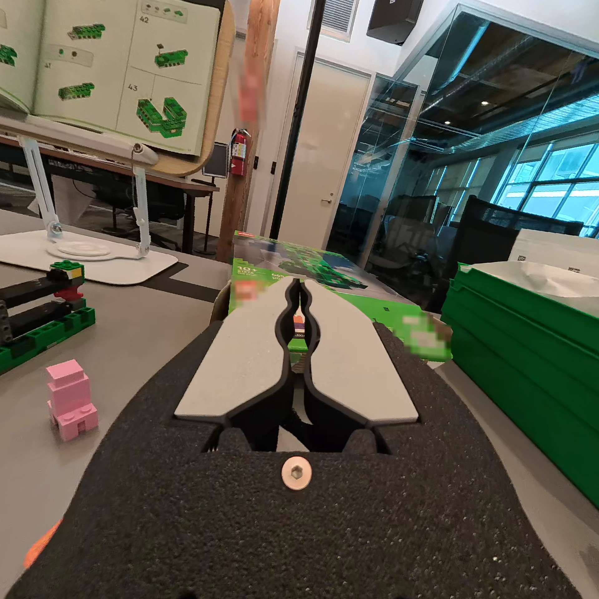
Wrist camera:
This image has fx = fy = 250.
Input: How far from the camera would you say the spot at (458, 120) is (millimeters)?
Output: 3849 mm
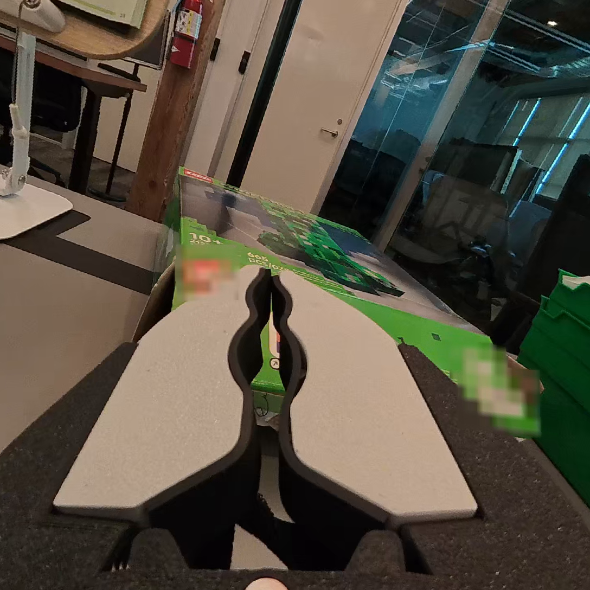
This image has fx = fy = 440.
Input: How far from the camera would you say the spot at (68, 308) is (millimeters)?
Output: 280 mm
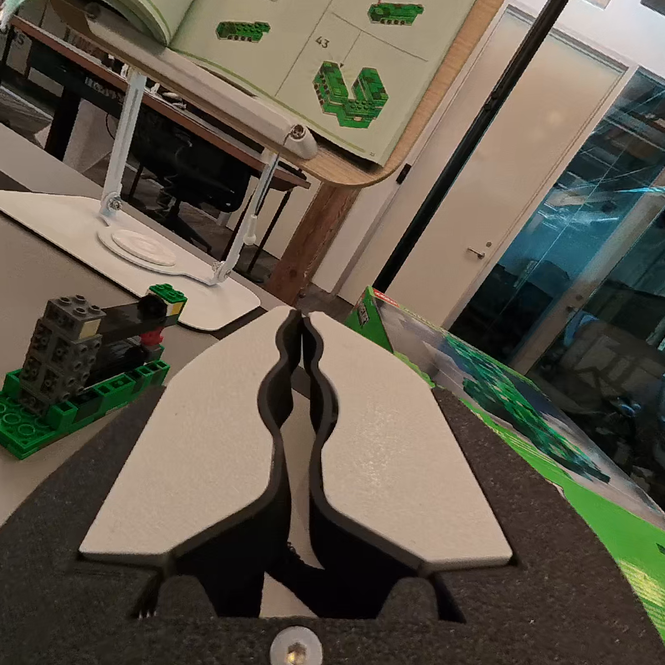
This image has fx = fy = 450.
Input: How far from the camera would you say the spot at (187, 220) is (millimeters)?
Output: 3522 mm
